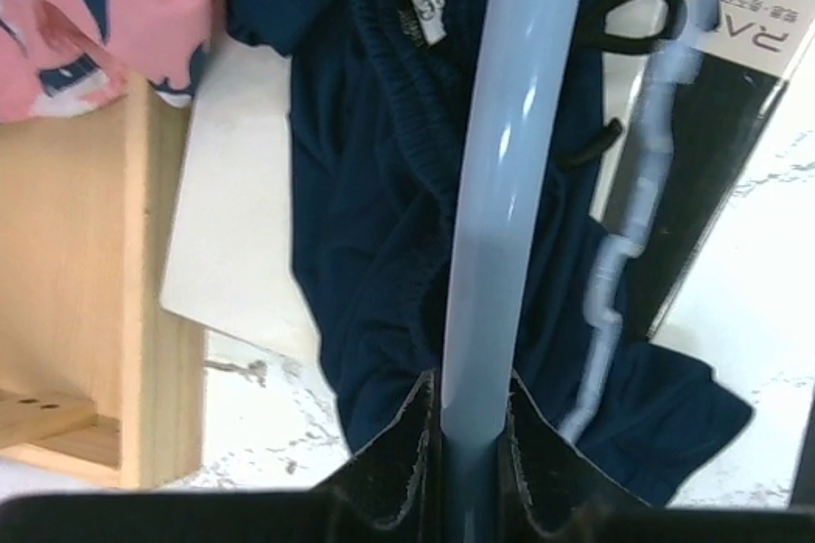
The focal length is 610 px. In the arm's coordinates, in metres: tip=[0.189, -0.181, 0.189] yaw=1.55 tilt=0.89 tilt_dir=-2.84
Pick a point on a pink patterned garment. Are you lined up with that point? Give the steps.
Pink patterned garment: pixel (78, 7)
Going straight down, the gripper lands at: (577, 334)
Gap right in the picture ≈ -0.230 m
Gap up in the picture ≈ 0.154 m
Picture right, in the arm's axes = (cos(yaw), sin(yaw)) = (cos(1.55), sin(1.55)) = (0.021, 1.000)
Picture up, in the arm's axes = (-sin(yaw), cos(yaw)) = (-1.000, 0.021)
Move = gap right × picture right + gap up × picture up = -0.230 × (0.021, 1.000) + 0.154 × (-1.000, 0.021) = (-0.159, -0.227) m
Goal = tip + move = (0.189, -0.181) + (-0.159, -0.227) = (0.030, -0.408) m
Length of the move = √((-0.159)² + (-0.227)²) = 0.277 m
Lined up (within 0.02 m)? 0.277 ≥ 0.02, so no
